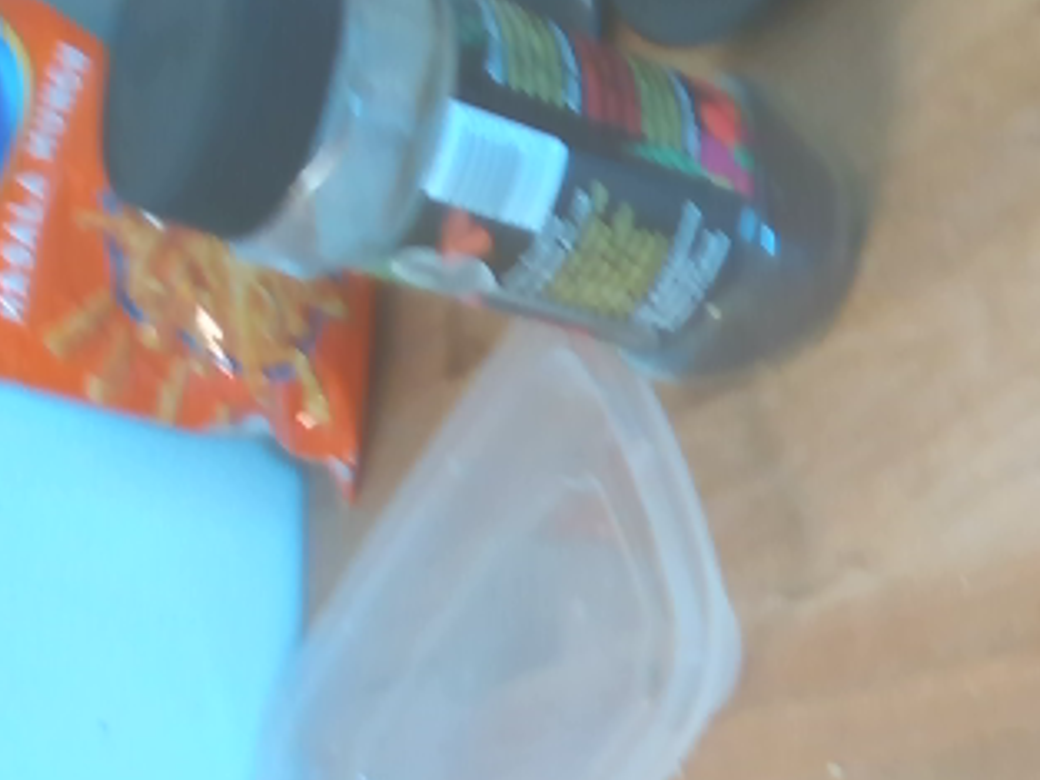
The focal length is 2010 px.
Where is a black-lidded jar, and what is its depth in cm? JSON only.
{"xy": [323, 104], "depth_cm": 35.1}
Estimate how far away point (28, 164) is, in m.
0.584
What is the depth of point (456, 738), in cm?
53.7
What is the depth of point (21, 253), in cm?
58.7
